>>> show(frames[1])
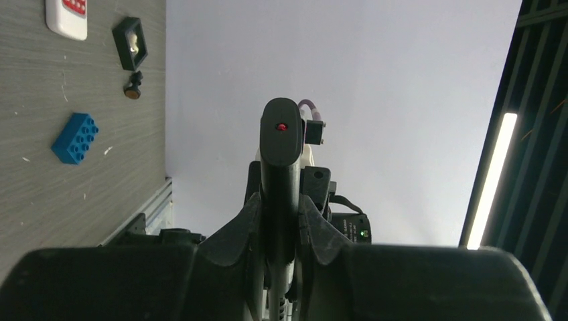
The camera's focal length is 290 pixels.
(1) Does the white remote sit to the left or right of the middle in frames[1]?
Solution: Left
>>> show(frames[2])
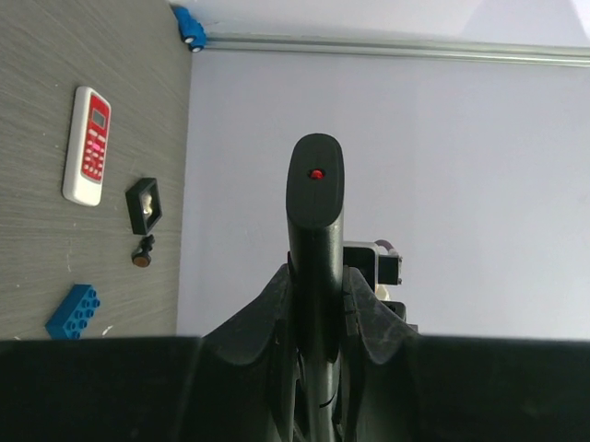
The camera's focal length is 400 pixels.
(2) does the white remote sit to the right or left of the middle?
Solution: Left
